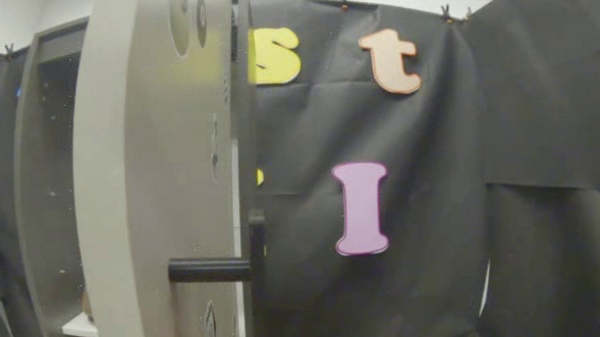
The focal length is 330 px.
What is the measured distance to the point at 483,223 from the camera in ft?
2.837

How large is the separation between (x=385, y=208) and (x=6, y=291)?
55.46 inches

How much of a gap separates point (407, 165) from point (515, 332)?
0.630 metres

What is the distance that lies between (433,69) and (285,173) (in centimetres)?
61.3

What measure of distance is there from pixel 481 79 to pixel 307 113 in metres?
0.593

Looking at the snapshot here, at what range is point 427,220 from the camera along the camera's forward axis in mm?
889

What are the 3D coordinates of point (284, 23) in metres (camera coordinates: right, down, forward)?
(-0.035, -0.576, 1.017)

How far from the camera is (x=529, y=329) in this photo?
1.976 ft

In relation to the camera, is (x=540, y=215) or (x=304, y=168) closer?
(x=540, y=215)

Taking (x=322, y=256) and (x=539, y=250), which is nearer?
(x=539, y=250)

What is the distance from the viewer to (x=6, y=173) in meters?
0.849

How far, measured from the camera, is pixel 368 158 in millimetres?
927

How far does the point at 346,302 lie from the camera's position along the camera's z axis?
2.854 feet

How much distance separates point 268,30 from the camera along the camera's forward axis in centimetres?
101.4

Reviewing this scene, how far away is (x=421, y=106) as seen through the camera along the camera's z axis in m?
0.930

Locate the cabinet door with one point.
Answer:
[154, 174]

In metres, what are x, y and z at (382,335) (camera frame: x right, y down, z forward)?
(0.266, 0.558, 0.845)

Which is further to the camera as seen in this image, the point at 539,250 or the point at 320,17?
the point at 320,17
